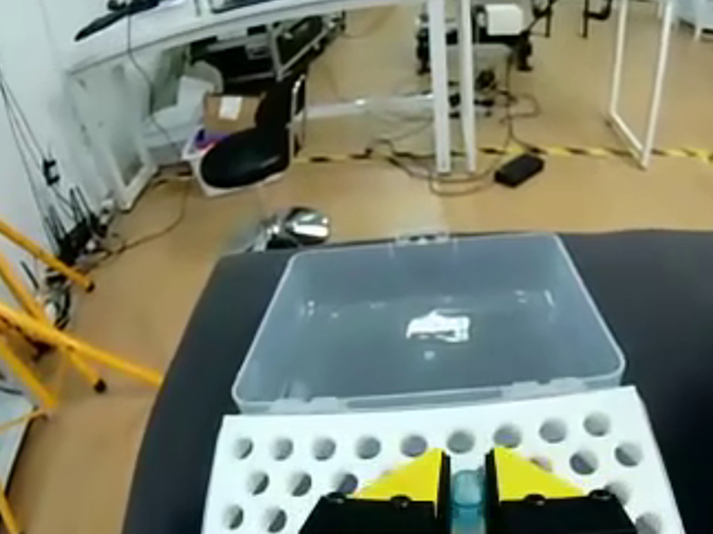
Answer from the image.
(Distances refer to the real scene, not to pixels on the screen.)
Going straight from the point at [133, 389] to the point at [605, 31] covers 392 cm.
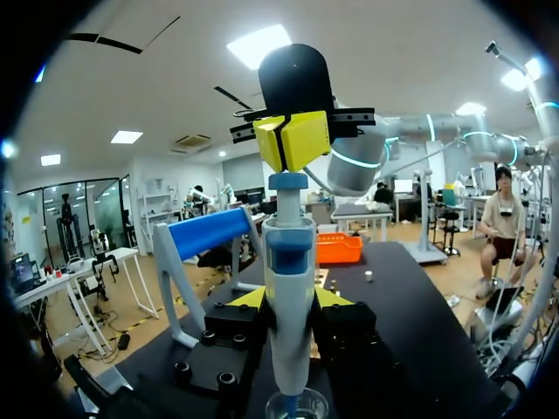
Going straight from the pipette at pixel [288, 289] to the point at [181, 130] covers 404 cm.
